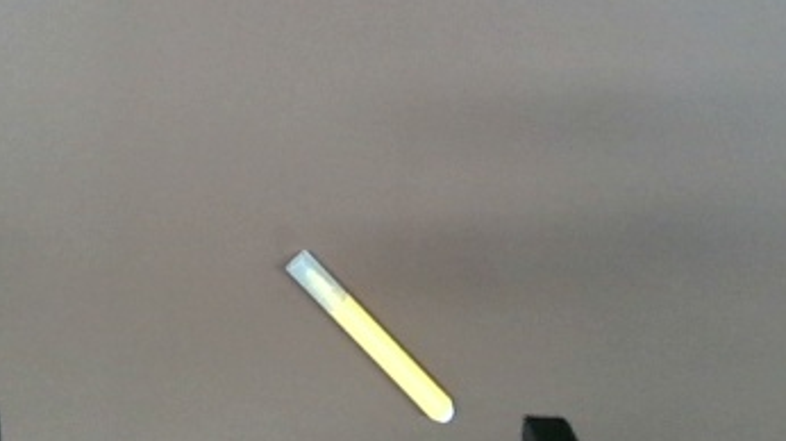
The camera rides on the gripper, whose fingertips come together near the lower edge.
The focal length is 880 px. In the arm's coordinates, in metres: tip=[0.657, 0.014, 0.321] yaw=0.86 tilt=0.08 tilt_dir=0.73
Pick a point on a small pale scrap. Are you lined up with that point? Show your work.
Small pale scrap: at (305, 269)
Spot straight below the gripper: (250, 143)
Gap right in the picture ≈ 0.029 m
Gap up in the picture ≈ -0.071 m
Picture right, in the arm's axes = (cos(yaw), sin(yaw)) = (cos(0.86), sin(0.86)) = (0.652, 0.758)
Picture up, in the arm's axes = (-sin(yaw), cos(yaw)) = (-0.758, 0.652)
Move = gap right × picture right + gap up × picture up = 0.029 × (0.652, 0.758) + (-0.071) × (-0.758, 0.652) = (0.073, -0.024) m
New position = tip + move = (0.657, 0.014) + (0.073, -0.024) = (0.730, -0.010) m
Distance to move = √(0.073² + (-0.024)²) = 0.077 m
Lined up (within 0.02 m)? 0.077 ≥ 0.02, so no
